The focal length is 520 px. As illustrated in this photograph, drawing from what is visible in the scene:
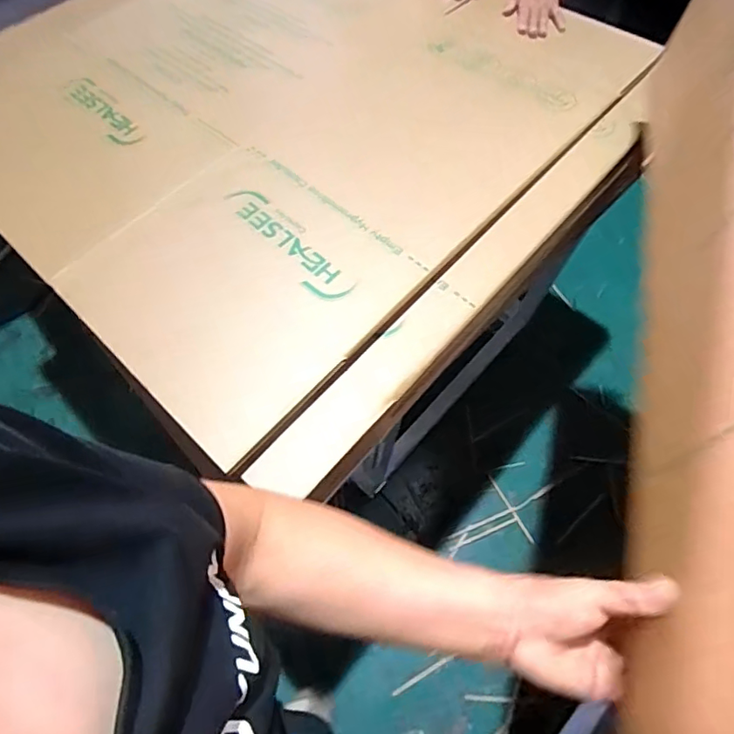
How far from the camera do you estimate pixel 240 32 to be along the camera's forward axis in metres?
0.97

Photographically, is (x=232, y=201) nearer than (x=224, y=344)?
No

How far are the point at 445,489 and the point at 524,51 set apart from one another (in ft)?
3.67

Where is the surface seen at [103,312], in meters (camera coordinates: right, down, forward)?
(-0.366, -0.076, 0.682)

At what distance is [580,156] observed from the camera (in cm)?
89.0

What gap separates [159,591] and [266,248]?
1.897 feet

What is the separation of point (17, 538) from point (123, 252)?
0.61 m

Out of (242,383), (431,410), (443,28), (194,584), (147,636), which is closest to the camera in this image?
(147,636)

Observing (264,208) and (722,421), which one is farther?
(264,208)

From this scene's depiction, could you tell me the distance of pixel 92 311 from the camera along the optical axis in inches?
26.71

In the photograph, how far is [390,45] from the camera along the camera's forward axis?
3.222 feet

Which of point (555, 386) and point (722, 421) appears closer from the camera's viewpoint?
point (722, 421)

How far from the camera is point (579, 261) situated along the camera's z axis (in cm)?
168.6

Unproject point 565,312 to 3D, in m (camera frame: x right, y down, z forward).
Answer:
(0.652, -0.190, 1.786)

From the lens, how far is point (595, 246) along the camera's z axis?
165.1 centimetres

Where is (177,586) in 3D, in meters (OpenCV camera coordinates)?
(-0.086, 0.098, 0.239)

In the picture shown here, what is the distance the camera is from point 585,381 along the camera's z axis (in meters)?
1.69

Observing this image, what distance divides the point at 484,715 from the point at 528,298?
102.2 cm

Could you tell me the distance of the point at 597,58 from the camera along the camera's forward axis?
996 mm

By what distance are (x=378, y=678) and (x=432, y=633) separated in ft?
3.58

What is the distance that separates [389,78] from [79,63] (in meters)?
0.58

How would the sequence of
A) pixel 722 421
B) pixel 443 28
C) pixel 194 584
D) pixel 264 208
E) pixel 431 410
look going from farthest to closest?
pixel 431 410
pixel 443 28
pixel 264 208
pixel 722 421
pixel 194 584

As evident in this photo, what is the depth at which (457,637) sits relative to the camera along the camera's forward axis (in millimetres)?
405
